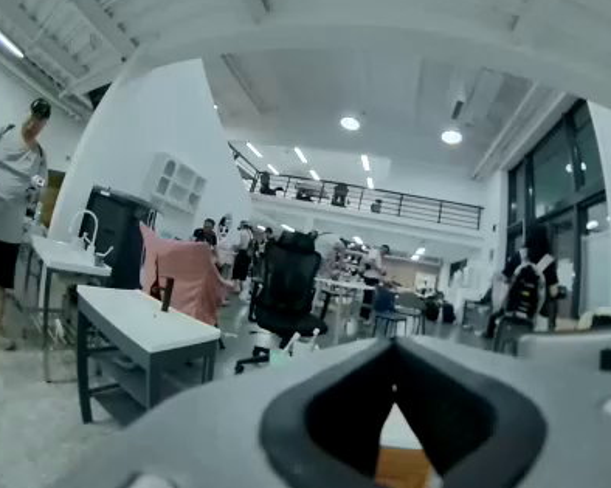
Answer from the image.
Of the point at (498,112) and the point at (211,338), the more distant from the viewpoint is the point at (498,112).
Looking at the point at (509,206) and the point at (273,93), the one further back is the point at (273,93).
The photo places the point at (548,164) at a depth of 2.86 m.
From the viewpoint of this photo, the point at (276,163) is 8.76 m away.
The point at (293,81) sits 5.84 m from the camera.
